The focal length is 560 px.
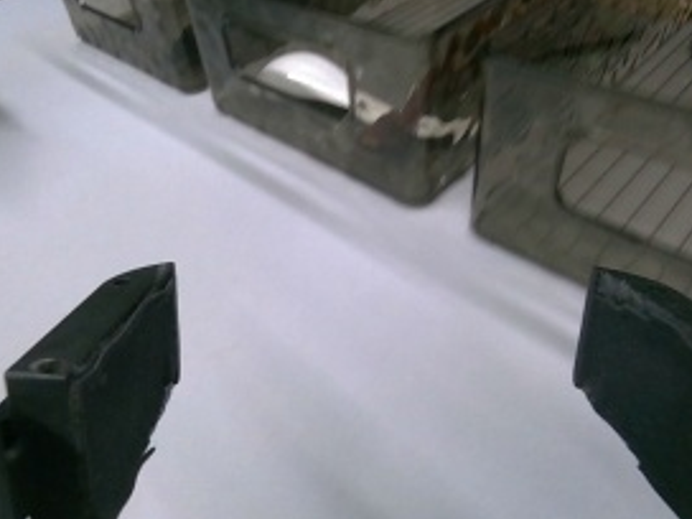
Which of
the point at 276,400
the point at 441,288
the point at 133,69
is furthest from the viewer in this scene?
the point at 133,69

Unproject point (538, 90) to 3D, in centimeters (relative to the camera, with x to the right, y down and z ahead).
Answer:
(5.7, -5.1, 16.7)

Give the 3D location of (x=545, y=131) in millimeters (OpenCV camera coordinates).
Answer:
(62, -40, 173)

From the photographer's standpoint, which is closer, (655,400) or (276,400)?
(655,400)

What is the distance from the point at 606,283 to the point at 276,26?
7.29 inches

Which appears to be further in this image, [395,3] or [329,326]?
[395,3]

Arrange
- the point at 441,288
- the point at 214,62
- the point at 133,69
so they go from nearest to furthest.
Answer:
the point at 441,288 → the point at 214,62 → the point at 133,69

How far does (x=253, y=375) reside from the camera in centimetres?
18.6

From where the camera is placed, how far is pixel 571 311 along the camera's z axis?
193 millimetres

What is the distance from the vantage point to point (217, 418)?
17.6 cm

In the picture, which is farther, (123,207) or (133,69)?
(133,69)

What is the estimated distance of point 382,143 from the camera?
0.23 meters

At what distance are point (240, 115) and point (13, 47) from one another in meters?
0.24

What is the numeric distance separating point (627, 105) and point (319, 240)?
122mm

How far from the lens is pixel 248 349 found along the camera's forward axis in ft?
0.64

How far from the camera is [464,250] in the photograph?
0.714 feet

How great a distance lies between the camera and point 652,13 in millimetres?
297

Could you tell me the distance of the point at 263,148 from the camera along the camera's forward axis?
0.28 metres

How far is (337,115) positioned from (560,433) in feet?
0.49

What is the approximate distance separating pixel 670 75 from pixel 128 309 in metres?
0.32

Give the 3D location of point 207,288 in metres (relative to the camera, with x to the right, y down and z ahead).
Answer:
(-0.055, 0.012, 0.216)

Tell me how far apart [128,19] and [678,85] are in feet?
1.02

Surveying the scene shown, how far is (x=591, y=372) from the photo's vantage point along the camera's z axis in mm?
95
